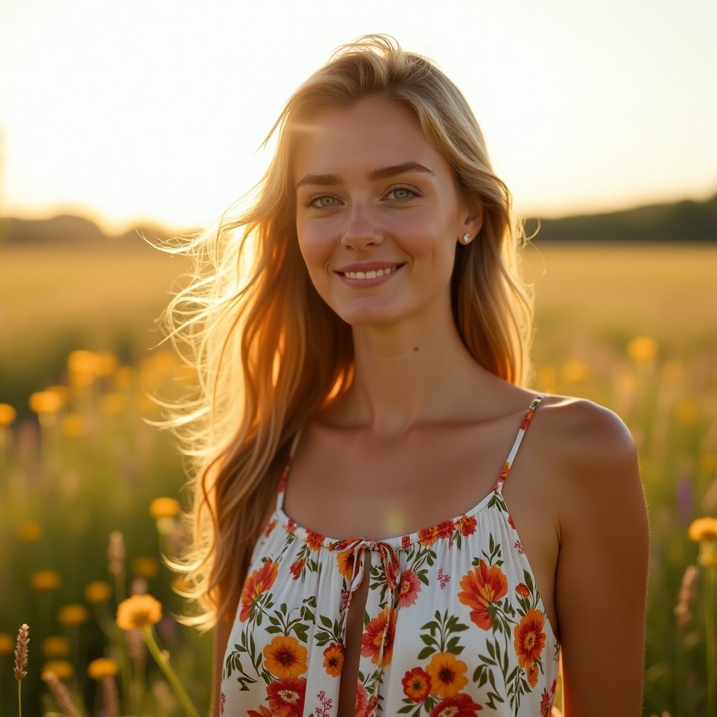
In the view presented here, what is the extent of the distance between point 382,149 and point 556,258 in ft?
86.8

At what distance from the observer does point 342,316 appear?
2102 millimetres

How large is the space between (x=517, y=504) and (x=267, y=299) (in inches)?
41.4

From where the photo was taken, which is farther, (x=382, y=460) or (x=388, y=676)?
(x=382, y=460)

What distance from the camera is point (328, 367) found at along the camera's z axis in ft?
8.49

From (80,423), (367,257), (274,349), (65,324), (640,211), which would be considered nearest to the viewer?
(367,257)

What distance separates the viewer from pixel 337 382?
103 inches

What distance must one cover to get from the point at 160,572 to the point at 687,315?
24.8 ft

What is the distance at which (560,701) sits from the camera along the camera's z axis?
2686 mm

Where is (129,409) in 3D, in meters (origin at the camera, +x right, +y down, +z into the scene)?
(-1.56, 0.35, 5.83)

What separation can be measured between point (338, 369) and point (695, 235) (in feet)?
104

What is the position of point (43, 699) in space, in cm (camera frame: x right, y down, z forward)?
(-114, 123, 311)

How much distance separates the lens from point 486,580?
1.78 metres

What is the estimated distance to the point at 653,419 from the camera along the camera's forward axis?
16.1ft

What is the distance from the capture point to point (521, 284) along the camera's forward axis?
245 centimetres

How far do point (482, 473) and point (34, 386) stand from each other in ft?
29.0

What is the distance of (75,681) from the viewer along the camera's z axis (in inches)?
136

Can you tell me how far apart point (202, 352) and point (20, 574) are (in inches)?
71.0

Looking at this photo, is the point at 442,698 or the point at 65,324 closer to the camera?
the point at 442,698

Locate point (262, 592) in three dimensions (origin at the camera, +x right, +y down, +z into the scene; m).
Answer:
(-0.23, 0.55, 2.03)

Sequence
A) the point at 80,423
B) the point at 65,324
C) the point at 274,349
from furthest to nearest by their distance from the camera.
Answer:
the point at 65,324 > the point at 80,423 > the point at 274,349

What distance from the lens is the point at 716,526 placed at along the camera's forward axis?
2.14m
